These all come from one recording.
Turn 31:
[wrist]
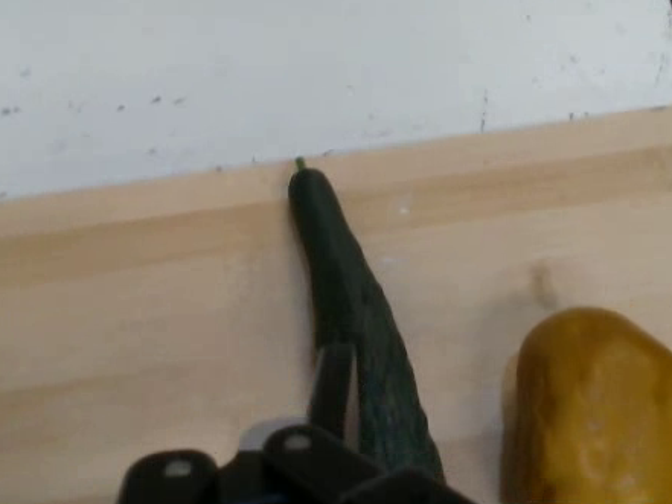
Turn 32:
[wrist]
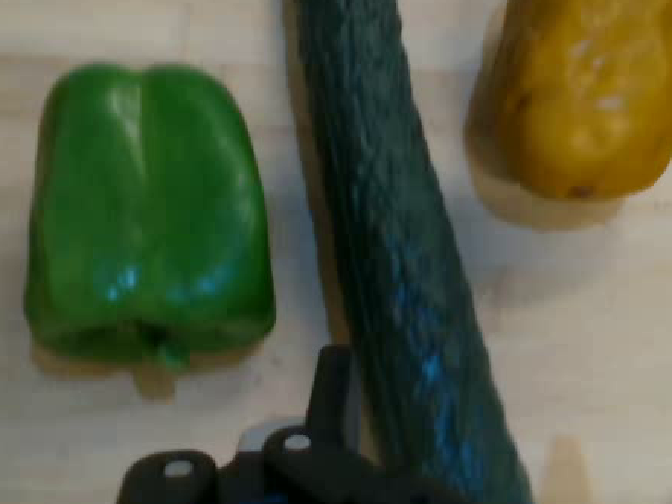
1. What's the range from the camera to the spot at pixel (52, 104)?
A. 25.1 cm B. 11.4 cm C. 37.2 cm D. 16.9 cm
A
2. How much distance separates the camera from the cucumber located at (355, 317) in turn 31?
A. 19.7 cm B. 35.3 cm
B
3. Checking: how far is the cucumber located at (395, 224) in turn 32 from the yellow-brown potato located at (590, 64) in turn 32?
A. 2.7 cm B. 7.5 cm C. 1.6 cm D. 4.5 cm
B
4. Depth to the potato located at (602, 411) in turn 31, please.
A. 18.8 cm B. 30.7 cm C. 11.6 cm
B
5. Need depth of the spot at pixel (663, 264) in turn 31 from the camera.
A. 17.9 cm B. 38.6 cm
B
